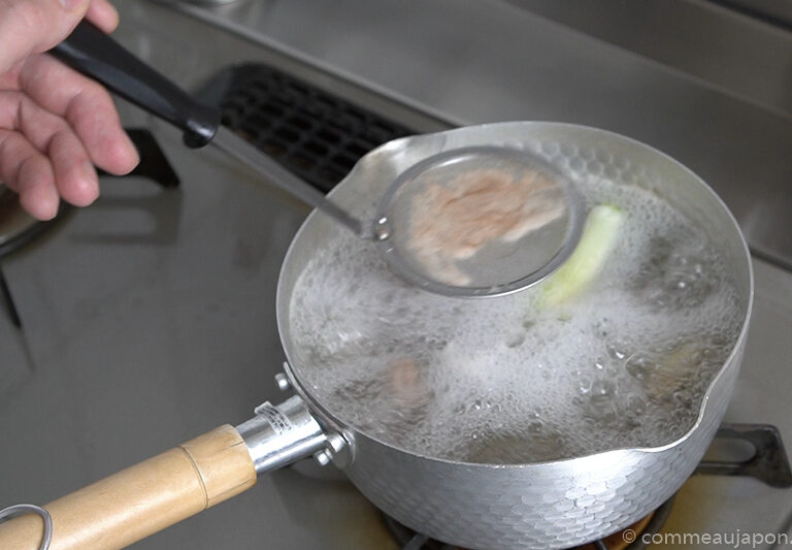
The width across the pot rim works out to 7.2 inches.
The distance between the lens and the pot rim is 21.0 inches.
